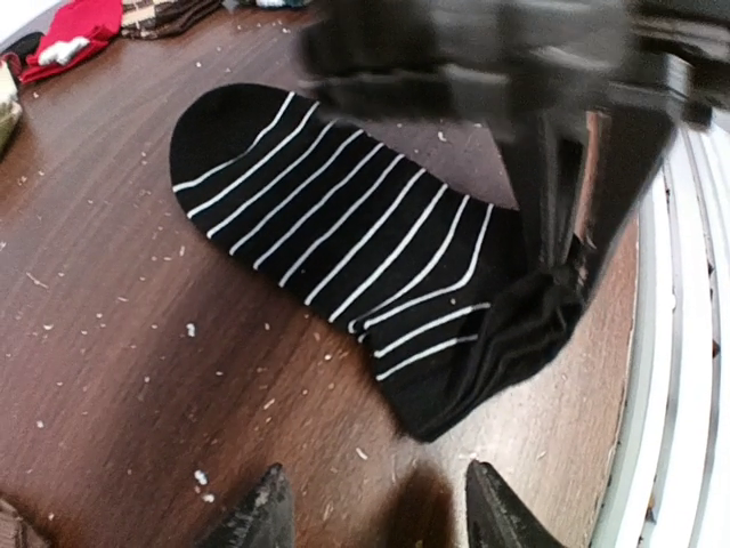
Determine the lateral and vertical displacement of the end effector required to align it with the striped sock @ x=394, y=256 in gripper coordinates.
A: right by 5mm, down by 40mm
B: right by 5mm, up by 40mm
B

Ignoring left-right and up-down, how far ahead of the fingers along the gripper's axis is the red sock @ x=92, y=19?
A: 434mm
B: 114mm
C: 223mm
C

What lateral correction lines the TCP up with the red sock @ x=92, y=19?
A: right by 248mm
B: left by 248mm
B

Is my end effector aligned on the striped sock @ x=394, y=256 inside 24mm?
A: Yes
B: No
B

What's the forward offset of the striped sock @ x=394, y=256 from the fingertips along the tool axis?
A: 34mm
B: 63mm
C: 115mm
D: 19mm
B

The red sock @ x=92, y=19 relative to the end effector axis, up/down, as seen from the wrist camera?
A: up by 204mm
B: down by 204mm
A

